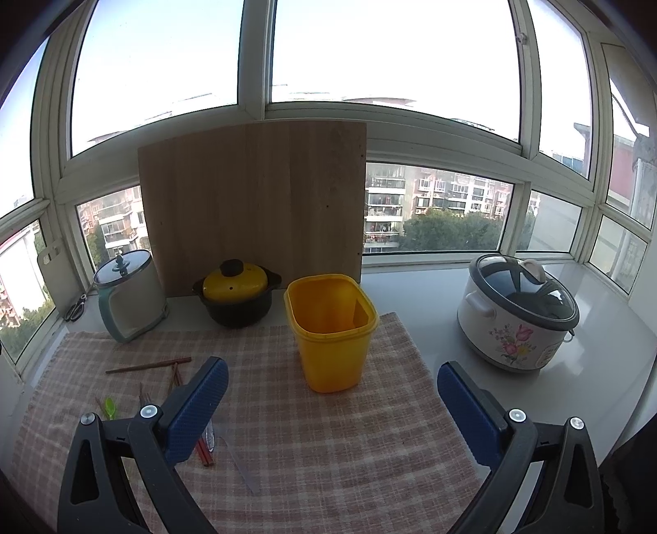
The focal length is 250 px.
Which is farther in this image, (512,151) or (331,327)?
(512,151)

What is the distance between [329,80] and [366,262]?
0.533 meters

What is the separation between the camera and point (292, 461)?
0.281 metres

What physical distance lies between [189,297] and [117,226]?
1.198ft

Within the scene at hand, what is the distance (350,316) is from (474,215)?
641mm

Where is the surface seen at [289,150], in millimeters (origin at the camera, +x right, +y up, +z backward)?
(-89, 295, -489)

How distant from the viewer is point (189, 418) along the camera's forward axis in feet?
0.234

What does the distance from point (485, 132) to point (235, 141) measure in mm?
734

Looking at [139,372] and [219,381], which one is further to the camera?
[139,372]

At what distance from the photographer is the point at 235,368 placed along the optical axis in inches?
16.41

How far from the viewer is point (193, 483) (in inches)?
8.93

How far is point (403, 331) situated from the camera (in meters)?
0.500

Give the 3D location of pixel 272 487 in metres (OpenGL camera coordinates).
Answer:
(-0.074, -0.261, -0.244)

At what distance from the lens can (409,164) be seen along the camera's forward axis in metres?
0.626

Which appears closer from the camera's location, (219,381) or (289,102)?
(219,381)

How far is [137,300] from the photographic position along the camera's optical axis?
1.424 ft

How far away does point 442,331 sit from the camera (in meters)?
0.509
